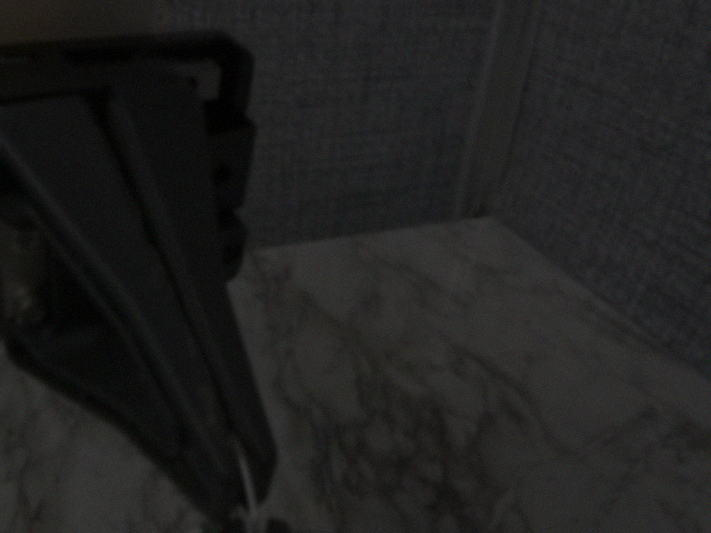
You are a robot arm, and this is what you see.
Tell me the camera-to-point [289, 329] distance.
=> Roughly 0.61 m.
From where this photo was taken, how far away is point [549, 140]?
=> Roughly 0.82 m.
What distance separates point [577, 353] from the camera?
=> Roughly 0.65 m.
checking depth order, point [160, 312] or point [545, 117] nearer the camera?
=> Point [160, 312].
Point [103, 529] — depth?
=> Roughly 0.41 m.
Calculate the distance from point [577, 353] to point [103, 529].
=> Roughly 0.46 m.
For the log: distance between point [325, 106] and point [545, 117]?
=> Roughly 0.28 m.
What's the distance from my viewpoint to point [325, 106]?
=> Roughly 0.76 m.
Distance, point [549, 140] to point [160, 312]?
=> Roughly 0.78 m.
